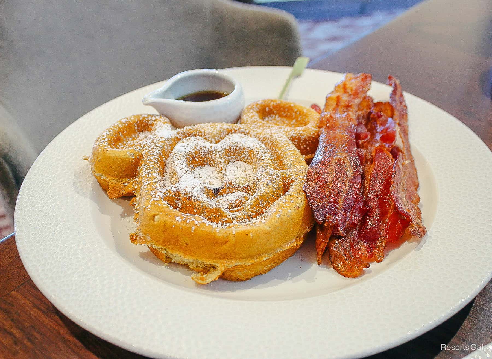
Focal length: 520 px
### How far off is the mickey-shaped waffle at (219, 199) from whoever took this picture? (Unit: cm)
Close to 33.7 cm.

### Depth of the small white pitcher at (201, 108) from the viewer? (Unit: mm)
It's roughly 412 mm from the lens.

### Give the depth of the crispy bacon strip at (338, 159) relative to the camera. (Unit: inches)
It's about 14.1 in away.

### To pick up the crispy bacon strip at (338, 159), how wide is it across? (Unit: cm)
Approximately 3.0 cm.

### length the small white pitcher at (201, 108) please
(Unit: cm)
Approximately 8.2 cm.

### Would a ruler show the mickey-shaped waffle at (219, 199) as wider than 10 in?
no

